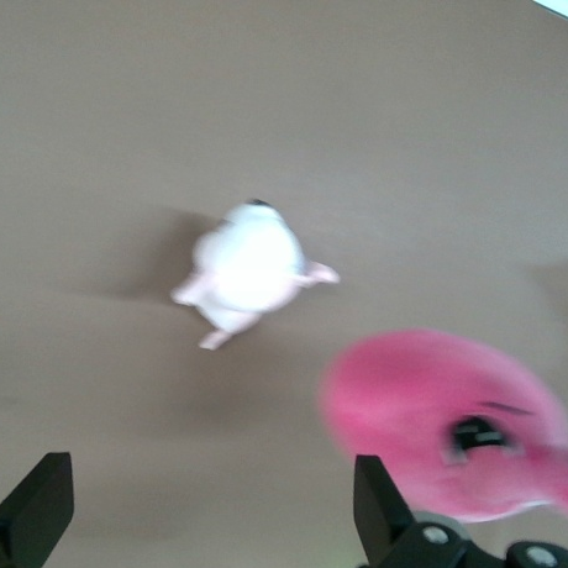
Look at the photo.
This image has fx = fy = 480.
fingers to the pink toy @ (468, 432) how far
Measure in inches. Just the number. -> 10.8
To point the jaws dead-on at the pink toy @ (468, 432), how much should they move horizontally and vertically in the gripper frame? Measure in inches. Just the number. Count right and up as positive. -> (7.2, -2.2)
